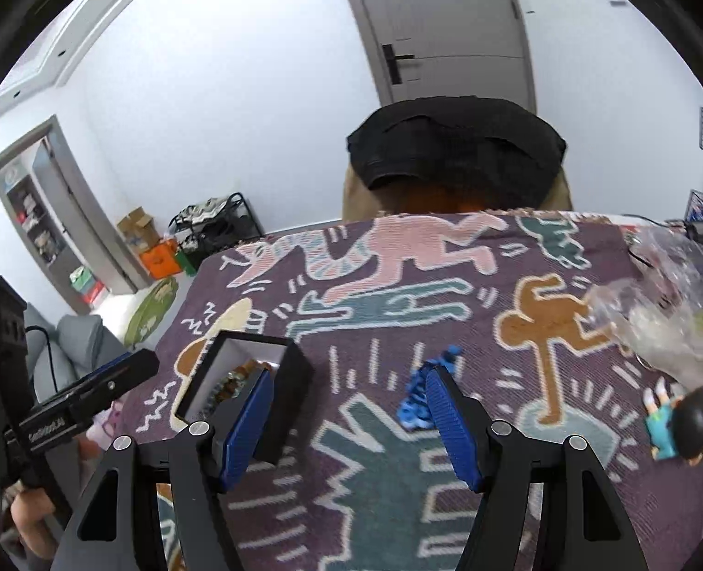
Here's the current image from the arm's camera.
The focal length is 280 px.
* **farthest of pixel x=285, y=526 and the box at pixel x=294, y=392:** The box at pixel x=294, y=392
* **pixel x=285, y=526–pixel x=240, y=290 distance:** 14.4 inches
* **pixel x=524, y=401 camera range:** 8.3 inches
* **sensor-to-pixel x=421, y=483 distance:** 7.4 inches
